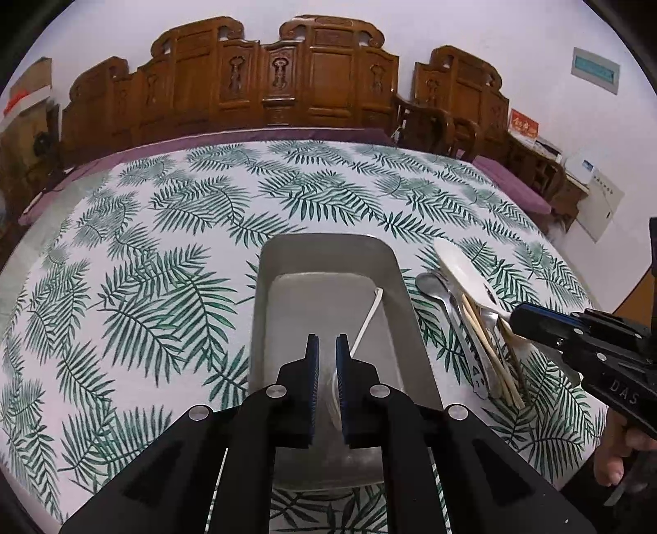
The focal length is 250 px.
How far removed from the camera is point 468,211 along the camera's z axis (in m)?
0.425

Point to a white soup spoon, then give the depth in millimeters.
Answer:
[368,318], 233 millimeters

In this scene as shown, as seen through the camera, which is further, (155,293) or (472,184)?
(472,184)

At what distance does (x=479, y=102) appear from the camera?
3.351 ft

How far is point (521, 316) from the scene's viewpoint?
0.411 ft

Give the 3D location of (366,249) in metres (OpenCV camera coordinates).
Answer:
(0.039, -0.030, 0.250)

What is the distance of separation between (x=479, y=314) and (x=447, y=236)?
0.146 m

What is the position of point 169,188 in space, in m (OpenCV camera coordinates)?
(-0.299, -0.172, 0.387)

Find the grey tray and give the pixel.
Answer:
[263,288]

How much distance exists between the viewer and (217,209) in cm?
34.9

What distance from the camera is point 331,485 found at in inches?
5.44

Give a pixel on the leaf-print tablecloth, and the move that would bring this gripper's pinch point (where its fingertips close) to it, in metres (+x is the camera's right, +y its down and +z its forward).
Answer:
[164,267], offset (-0.199, -0.049, 0.132)

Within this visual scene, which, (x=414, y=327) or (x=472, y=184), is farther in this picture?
(x=472, y=184)

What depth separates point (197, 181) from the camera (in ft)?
1.343

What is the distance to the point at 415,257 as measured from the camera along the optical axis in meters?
0.314

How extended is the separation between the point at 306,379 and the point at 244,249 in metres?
0.238

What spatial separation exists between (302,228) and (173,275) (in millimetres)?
176

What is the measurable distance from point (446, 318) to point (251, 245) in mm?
243

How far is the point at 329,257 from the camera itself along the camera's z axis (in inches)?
10.21

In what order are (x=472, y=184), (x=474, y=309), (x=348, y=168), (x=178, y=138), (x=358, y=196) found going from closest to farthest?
1. (x=474, y=309)
2. (x=358, y=196)
3. (x=348, y=168)
4. (x=472, y=184)
5. (x=178, y=138)
